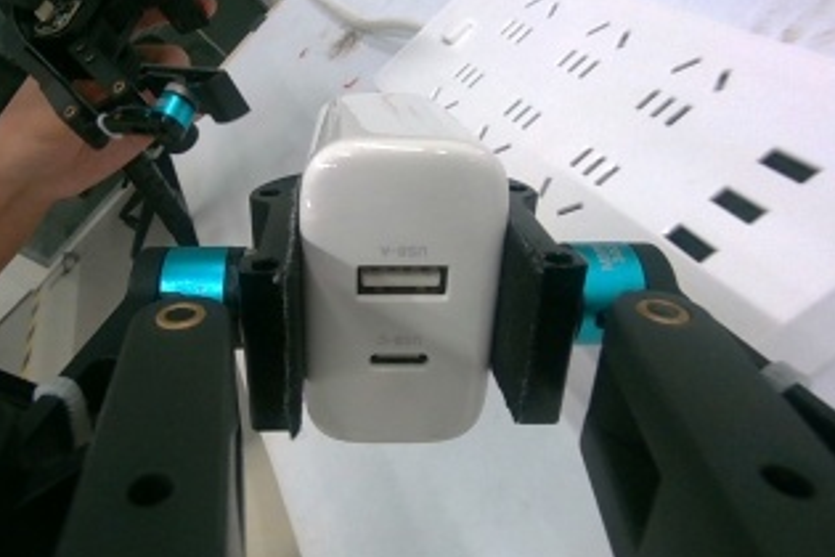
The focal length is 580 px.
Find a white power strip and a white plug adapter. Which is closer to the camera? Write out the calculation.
White power strip: pixel (698, 141), depth ≈ 15.4 cm
White plug adapter: pixel (401, 189), depth ≈ 8.7 cm
Compare the depths: 8.7 < 15.4
Closer to the camera: white plug adapter
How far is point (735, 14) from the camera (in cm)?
20.5
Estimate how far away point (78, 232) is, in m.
2.415
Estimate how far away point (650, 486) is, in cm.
6.8
